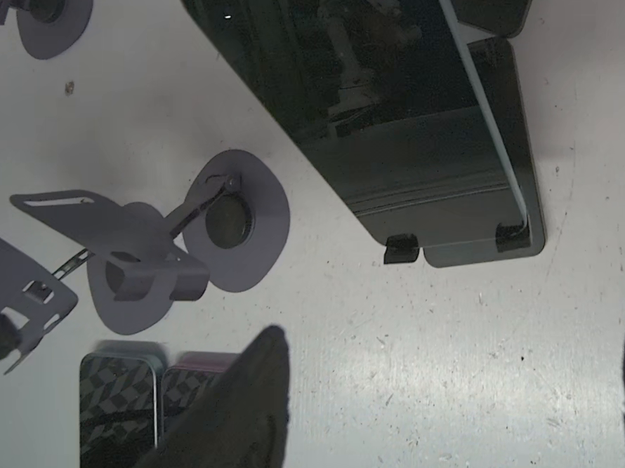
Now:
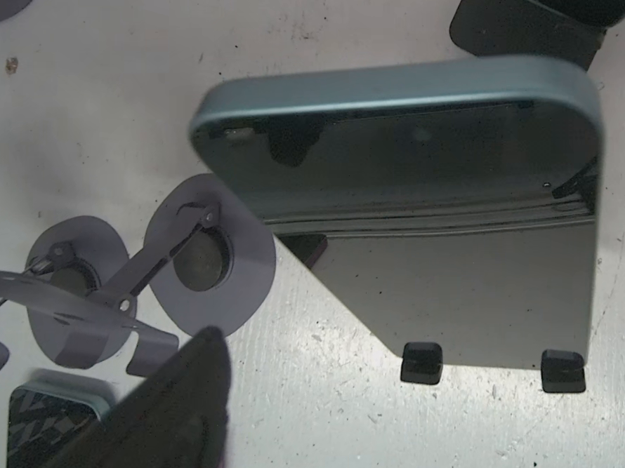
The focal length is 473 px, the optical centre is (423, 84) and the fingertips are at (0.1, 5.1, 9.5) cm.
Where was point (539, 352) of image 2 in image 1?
[494, 226]
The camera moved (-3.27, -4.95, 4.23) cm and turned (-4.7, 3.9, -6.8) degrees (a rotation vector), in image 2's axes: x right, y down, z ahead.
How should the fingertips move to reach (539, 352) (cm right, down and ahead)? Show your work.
Same point in image 1: (494, 226)
Lens distortion: small
Corrected for the turn = (494, 226) rotated by (4.7, -3.9, 6.8) degrees = (446, 189)
Shift in y = 189 - 352 = -163 px
Pixels from centre = 189 - 84 = 105 px
Depth = (focal length * move down - pixels from centre * move ahead) / shift = (473 * (-4.95) - 105 * 4.23) / (-163) = (-2341.35 - 444.15) / (-163) = -2785.5 / (-163) = 17.1 cm
Right of the camera ~ 4.2 cm
Down from the camera ~ 9.0 cm
From the fingertips = (right, down, depth) - fingertips = (4.2, 9.0, 17.1) - (0.1, 5.1, 9.5) = (4.1, 3.9, 7.6) cm
Between the fingers? no
